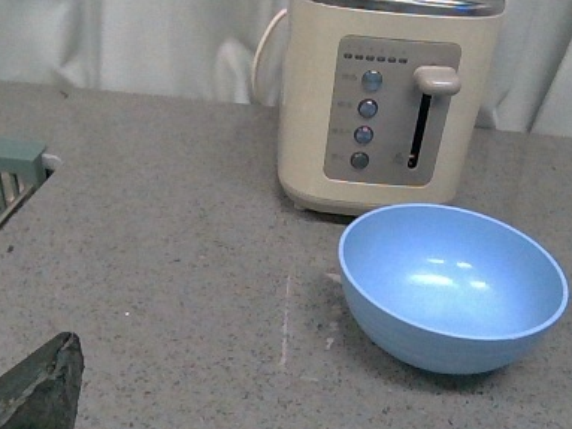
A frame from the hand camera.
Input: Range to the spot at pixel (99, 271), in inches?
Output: 16.5
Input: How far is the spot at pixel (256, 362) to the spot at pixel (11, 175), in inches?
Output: 14.1
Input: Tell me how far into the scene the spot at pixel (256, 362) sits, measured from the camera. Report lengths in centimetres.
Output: 35.4
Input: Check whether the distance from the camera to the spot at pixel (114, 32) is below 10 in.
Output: Nope
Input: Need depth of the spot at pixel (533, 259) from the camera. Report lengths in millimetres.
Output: 388
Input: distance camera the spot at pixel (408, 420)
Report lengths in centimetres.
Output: 32.5
